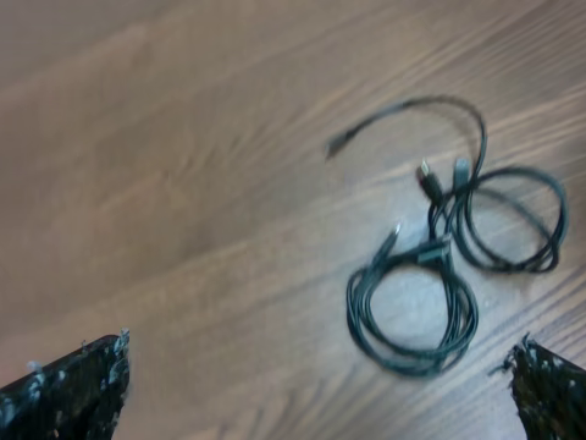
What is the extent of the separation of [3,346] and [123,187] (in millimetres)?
212

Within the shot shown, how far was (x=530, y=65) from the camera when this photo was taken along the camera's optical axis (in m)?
0.411

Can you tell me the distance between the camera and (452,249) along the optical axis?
0.368 metres

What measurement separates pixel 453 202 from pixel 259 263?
0.205 metres

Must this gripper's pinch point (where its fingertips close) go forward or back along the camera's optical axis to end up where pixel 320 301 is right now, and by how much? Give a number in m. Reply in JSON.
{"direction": "forward", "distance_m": 0.289}

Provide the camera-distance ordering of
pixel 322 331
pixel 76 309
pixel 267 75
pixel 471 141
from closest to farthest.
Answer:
pixel 322 331, pixel 471 141, pixel 76 309, pixel 267 75

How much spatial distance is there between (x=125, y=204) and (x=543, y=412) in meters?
0.474

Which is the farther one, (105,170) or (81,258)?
(105,170)

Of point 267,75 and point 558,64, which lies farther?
point 267,75

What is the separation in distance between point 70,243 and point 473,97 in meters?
0.485

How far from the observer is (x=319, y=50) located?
1.602ft

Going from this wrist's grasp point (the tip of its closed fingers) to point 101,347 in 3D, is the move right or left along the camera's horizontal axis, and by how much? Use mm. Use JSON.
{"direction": "left", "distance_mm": 48}

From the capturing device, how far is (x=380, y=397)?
1.124 ft

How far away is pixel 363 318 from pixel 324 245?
3.25 inches

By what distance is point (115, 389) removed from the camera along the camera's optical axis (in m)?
0.094

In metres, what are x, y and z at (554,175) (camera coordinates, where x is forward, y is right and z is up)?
(0.367, 0.257, 0.044)

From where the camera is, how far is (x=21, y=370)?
43.9cm

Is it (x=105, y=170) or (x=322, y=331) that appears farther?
(x=105, y=170)

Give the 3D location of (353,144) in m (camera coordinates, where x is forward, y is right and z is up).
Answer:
(0.432, 0.067, 0.082)

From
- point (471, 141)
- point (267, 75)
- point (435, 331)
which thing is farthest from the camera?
point (267, 75)

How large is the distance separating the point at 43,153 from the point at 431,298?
51.1 centimetres

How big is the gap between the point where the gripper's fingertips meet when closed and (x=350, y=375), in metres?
0.285

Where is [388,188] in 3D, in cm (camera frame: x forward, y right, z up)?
(40.5, 10.0, 3.2)

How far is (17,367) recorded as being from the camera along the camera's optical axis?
17.41 inches

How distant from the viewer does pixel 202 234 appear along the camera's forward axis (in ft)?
1.446

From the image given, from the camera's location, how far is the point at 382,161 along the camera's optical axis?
0.417 meters

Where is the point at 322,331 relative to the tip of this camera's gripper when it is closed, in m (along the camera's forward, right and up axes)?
(0.279, 0.022, -0.072)
